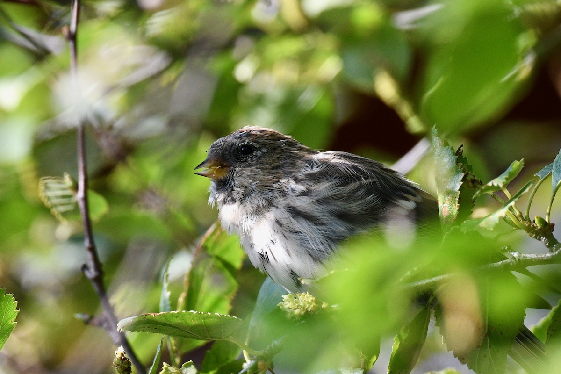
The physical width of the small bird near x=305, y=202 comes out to 0.051 meters.
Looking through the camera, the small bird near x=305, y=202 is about 0.298 meters away.
